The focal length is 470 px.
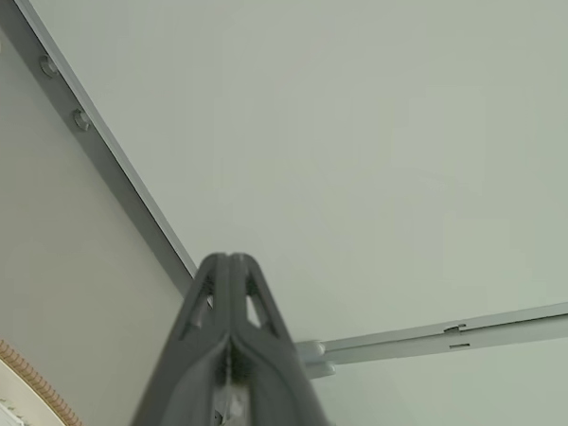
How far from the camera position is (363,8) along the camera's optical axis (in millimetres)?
582

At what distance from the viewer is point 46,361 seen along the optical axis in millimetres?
565

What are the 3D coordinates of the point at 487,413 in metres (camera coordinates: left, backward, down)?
(-0.420, -0.994, 0.417)

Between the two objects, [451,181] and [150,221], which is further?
[150,221]

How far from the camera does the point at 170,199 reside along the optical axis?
766 mm

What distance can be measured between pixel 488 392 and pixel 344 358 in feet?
0.950

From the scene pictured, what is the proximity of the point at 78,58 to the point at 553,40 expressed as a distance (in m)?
0.607

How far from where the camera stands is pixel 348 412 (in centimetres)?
105.4

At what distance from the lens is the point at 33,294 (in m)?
0.573

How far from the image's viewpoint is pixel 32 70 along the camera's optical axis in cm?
68.5

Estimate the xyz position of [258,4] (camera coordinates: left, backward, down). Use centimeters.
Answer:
(3.2, -58.8, -25.9)

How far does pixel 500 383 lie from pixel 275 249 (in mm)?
528

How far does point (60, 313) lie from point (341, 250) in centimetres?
45.6

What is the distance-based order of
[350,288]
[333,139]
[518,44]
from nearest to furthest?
[518,44] → [333,139] → [350,288]

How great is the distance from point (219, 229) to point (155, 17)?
34.9 centimetres

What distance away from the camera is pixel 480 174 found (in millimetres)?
691

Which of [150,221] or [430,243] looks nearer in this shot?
[430,243]

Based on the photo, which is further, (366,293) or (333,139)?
(366,293)

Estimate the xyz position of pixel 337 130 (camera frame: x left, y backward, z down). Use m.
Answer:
(-0.073, -0.674, -0.116)

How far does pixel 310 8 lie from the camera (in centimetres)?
58.6

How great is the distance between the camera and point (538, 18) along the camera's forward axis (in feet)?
1.873

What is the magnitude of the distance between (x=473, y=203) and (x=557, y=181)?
4.16 inches

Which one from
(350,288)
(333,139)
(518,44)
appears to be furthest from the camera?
(350,288)
